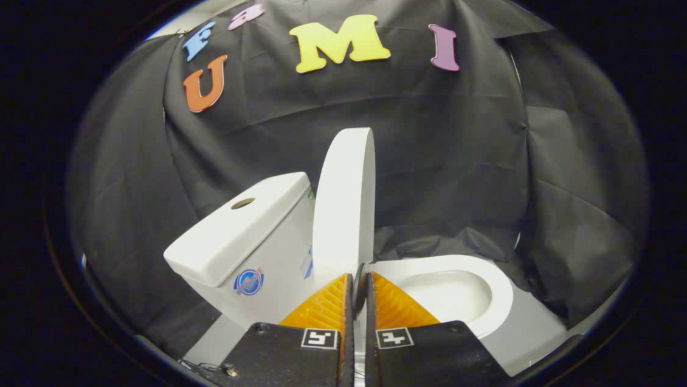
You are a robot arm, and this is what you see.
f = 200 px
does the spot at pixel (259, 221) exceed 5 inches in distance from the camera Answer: Yep
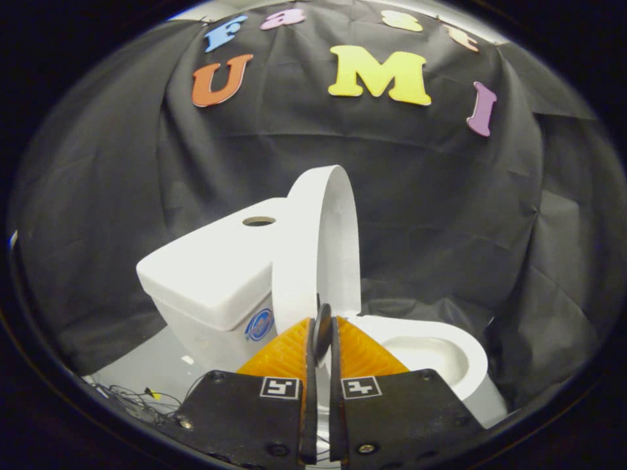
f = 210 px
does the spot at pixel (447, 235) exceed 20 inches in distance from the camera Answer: Yep
